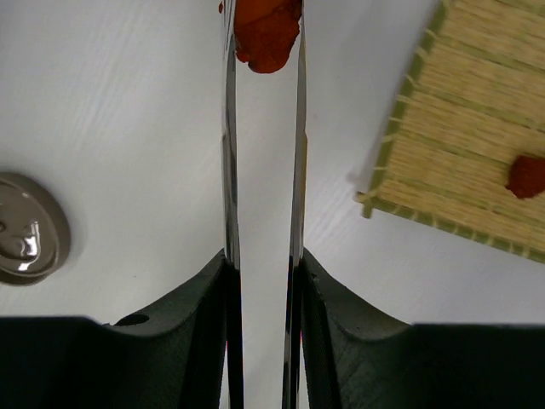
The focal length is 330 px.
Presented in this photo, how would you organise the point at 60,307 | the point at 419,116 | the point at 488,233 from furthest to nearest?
1. the point at 60,307
2. the point at 488,233
3. the point at 419,116

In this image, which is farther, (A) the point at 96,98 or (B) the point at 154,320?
(A) the point at 96,98

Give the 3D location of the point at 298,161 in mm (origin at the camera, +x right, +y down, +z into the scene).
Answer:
(22, -39, 281)

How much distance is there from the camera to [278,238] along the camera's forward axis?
307 millimetres

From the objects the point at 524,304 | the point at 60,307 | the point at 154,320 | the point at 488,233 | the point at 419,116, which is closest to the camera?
the point at 154,320

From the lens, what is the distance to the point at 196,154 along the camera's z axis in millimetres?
290

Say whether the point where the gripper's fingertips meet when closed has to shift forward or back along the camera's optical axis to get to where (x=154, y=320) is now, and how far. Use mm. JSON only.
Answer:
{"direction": "back", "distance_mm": 78}

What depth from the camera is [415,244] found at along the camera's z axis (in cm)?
29.3

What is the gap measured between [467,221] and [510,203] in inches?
1.41

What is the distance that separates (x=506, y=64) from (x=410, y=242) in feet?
0.50

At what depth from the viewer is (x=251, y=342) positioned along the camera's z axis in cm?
35.0

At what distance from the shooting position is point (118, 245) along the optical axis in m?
0.33

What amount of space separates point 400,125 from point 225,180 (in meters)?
0.15

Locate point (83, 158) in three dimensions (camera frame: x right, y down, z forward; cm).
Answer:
(-17.3, -4.4, 30.3)

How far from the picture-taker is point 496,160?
25.8 centimetres

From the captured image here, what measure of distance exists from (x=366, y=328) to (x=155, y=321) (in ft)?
0.14

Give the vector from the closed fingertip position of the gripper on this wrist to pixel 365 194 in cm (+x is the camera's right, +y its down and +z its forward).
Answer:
(7.5, -3.0, 10.8)

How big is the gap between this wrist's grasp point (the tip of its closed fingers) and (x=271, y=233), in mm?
157

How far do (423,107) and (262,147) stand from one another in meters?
0.13

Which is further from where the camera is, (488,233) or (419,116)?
(488,233)

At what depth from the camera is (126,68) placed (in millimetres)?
272

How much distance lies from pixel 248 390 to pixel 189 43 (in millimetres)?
356

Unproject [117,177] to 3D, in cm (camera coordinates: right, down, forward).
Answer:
(-14.3, -2.7, 30.5)

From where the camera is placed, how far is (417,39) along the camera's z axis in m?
0.24

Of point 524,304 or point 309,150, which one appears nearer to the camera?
point 309,150

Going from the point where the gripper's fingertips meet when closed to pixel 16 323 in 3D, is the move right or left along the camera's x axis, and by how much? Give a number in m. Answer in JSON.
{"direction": "left", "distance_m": 0.022}

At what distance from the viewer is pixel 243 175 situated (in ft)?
0.95
